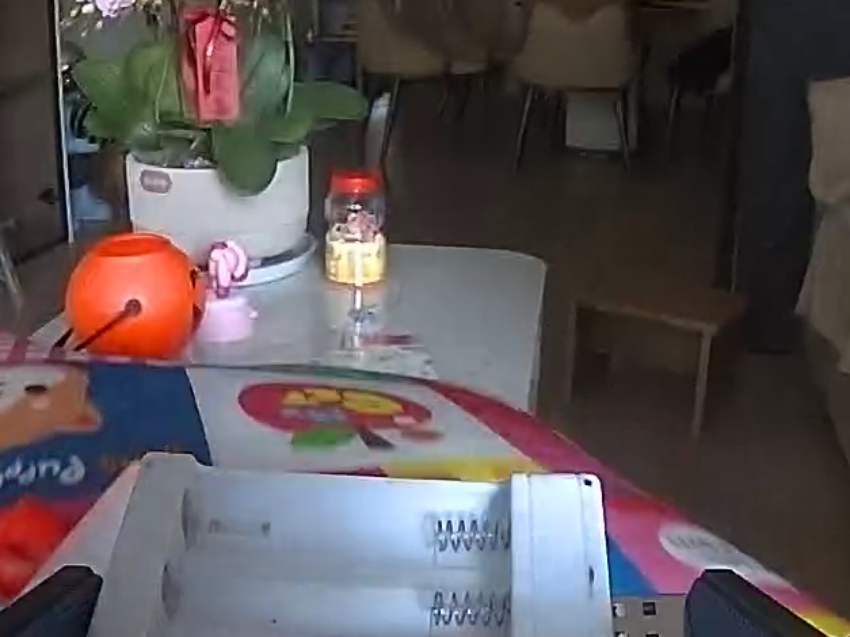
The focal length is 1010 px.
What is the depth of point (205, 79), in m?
1.263
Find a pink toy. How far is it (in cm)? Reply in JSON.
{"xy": [227, 285], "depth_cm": 111.9}
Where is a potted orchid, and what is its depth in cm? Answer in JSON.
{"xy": [216, 201], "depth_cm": 124.3}
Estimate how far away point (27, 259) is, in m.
2.798
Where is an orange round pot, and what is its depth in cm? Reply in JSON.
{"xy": [132, 290], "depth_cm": 100.4}
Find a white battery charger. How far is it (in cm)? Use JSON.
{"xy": [353, 618], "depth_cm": 11.9}
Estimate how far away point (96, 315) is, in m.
1.000
